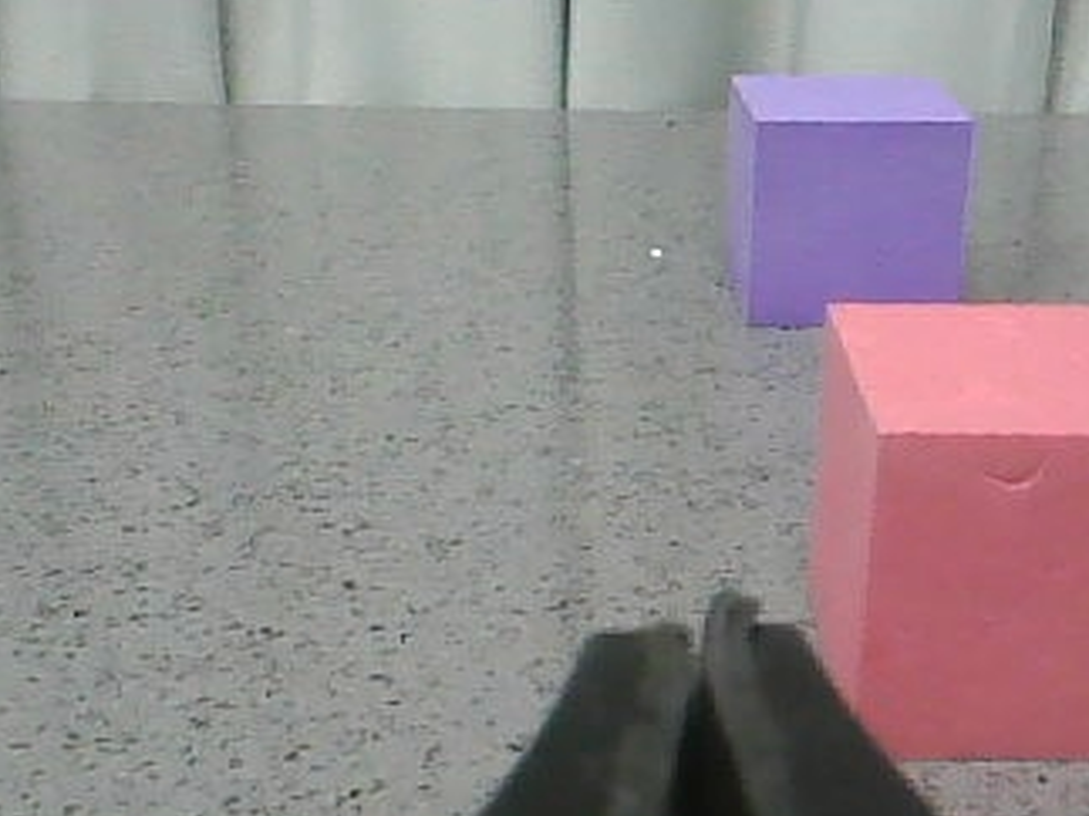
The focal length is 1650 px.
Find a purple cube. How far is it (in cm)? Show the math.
Pixel: (847, 160)
Opposite edges: (733, 200), (965, 200)
Apparent size = 965 - 733 = 232 px
Actual size ≈ 6.5 cm
Distance = focal length * actual size / apparent size = 1650 * 6.5 / 232 = 46.2 cm
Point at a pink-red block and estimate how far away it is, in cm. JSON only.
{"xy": [1029, 493], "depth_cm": 25.9}
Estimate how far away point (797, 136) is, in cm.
45.1
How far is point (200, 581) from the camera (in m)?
0.33
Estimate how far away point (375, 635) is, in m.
0.31
